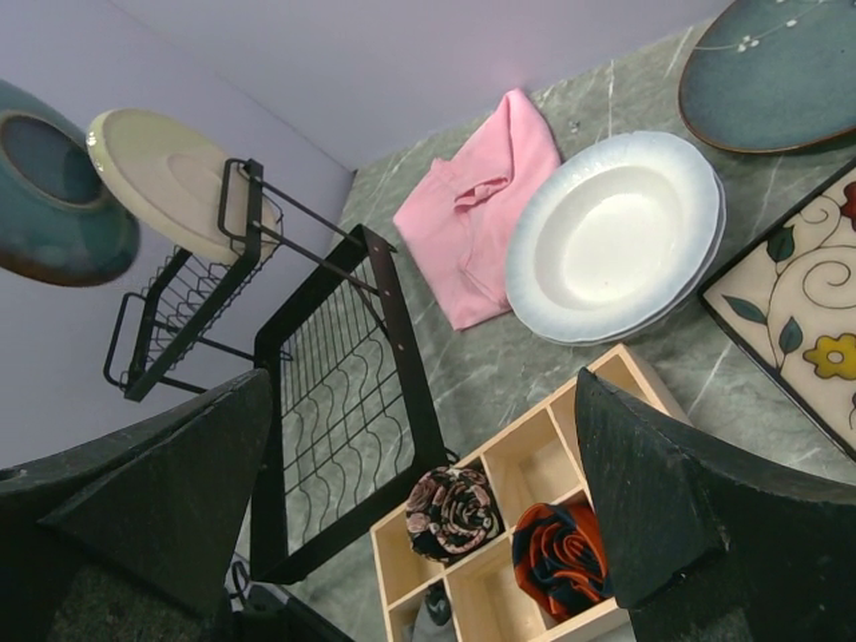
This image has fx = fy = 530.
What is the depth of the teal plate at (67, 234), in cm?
49.7
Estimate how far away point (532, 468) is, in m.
0.479
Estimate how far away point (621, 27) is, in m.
0.593
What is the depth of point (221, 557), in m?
0.116
